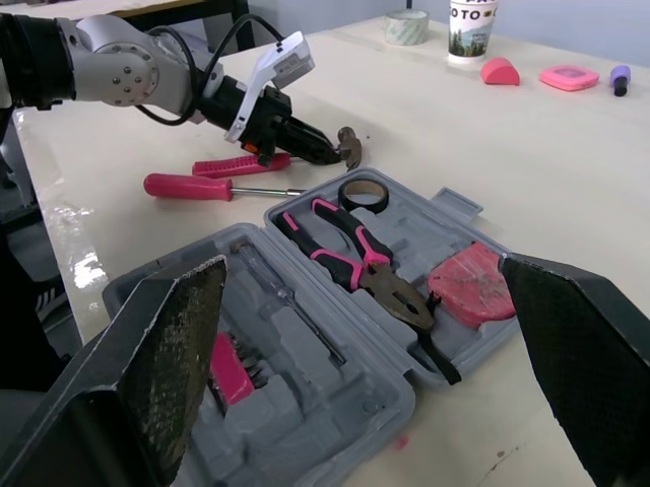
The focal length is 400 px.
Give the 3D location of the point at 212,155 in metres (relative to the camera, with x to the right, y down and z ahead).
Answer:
(-0.126, -0.099, 0.448)

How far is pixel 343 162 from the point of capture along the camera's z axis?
0.427m

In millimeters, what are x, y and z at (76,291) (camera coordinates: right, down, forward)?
(-189, 37, 301)

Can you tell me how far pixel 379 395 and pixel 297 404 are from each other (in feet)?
0.145

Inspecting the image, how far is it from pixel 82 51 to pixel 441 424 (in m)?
0.357

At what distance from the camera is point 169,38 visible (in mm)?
349

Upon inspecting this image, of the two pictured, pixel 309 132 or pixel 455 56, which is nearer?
pixel 309 132

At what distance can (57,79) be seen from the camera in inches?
11.64

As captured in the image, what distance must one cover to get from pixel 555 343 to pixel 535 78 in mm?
635

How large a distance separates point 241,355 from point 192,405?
166 millimetres

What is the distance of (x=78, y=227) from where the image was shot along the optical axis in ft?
1.183

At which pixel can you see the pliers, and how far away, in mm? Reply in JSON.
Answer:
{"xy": [378, 277], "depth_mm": 272}

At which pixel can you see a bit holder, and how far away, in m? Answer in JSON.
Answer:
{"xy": [229, 365], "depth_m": 0.226}

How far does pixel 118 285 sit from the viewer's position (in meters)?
0.274

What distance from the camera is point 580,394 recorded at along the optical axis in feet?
0.229

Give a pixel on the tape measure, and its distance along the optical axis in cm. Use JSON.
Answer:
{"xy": [467, 284], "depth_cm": 25.9}

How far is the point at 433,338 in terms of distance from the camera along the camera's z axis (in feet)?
0.800

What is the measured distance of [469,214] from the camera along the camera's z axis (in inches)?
12.43

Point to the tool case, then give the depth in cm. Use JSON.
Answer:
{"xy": [335, 400], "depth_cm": 21.2}

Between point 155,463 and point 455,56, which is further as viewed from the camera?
point 455,56

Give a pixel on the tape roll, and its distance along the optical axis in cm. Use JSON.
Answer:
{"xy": [365, 203], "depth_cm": 34.5}

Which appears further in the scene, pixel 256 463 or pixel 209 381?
pixel 209 381
